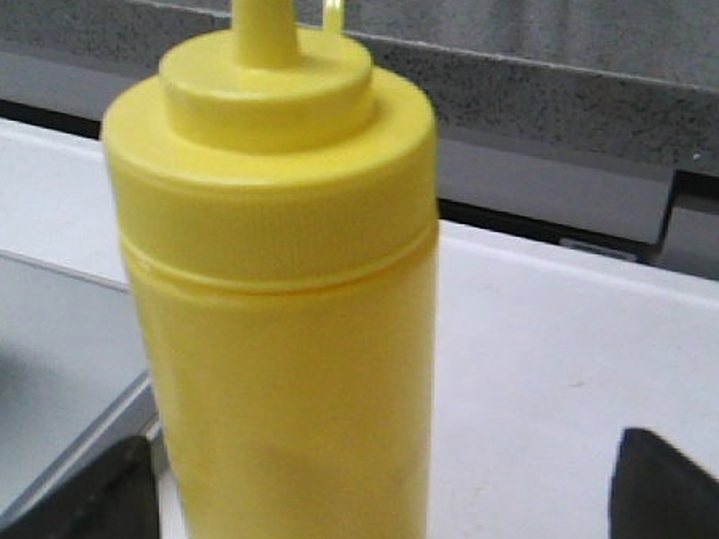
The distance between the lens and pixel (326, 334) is 14 cm.
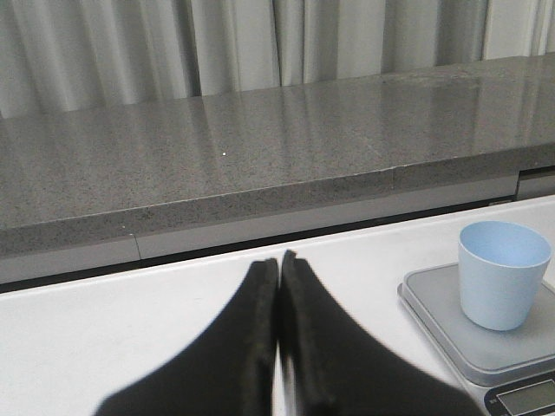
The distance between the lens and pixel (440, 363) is 42 cm.
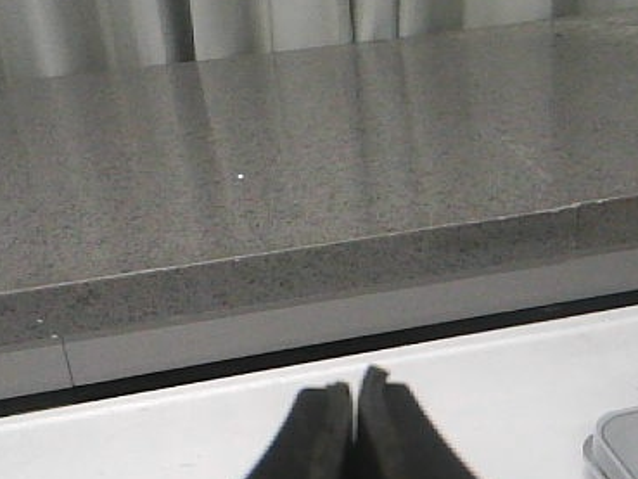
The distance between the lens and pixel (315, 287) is 60 cm.
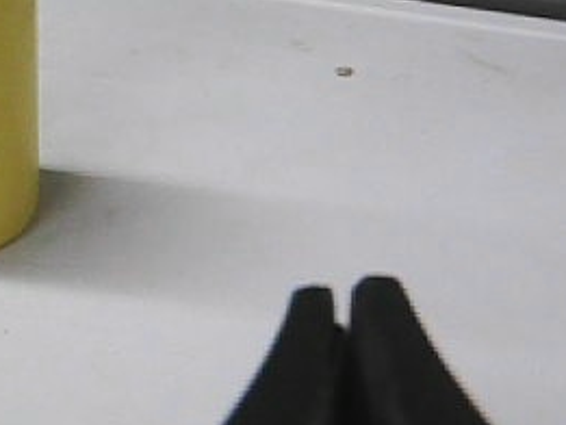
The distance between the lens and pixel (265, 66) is 50 cm.
